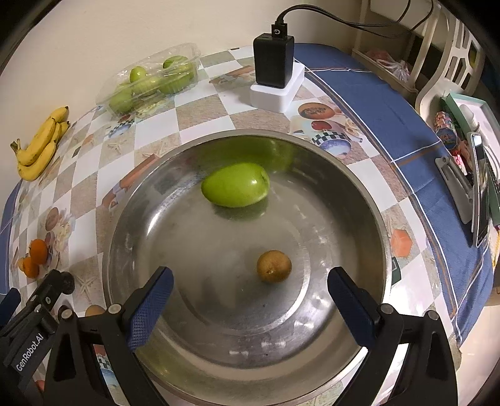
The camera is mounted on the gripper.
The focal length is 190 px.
Teleop here, how wide is the small brown fruit at <273, 264> so I can set the jaws (inches)? Leave out the unit. 1.0
wondering how long the green fruit at <238, 185> is
(Unit: inches) Leave out the unit. 2.2
How much distance separates the camera from the steel bowl at <231, 339> (inches)? Leave out the unit. 5.2
Do you know how wide the green fruit at <238, 185> is (inches)? Leave out the unit. 1.4
How far back from the lens is the black adapter at <278, 75> (inches)? Leave out the unit. 7.0
